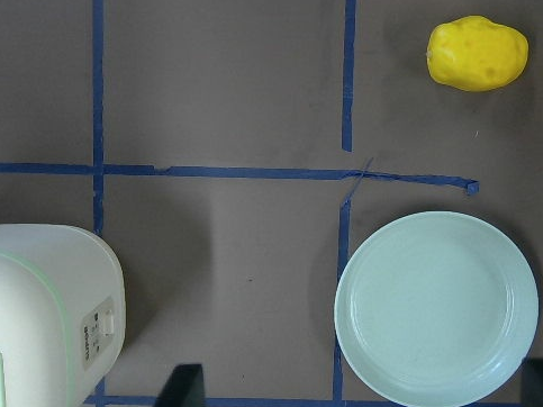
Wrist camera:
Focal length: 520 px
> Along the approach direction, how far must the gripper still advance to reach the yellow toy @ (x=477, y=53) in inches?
12.0
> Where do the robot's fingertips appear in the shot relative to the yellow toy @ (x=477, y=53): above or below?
below
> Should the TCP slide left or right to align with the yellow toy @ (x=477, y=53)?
right
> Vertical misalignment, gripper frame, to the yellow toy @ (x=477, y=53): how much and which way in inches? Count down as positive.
-5.7
